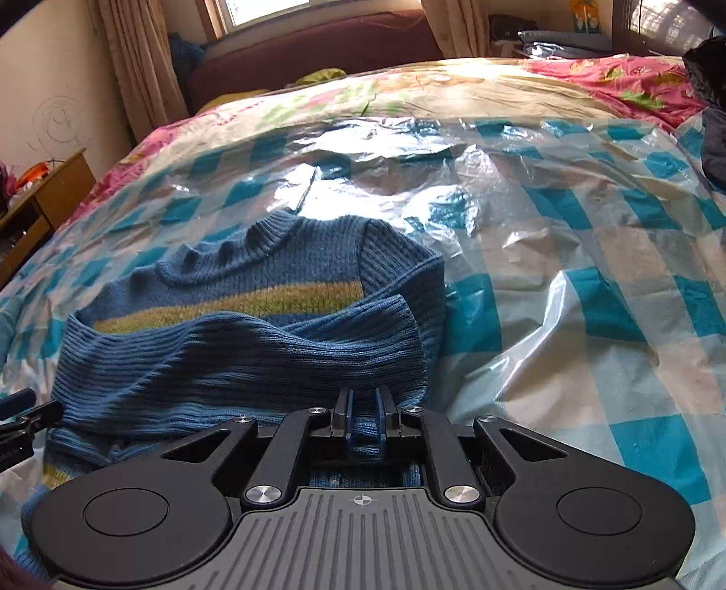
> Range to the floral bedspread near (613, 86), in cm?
46.0 cm
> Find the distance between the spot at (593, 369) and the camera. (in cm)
15.0 cm
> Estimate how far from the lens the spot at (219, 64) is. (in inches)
63.7 in
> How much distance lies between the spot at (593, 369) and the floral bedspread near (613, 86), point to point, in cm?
74.1 cm
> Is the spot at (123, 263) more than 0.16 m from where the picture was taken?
yes
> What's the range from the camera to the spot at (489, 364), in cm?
16.9 cm
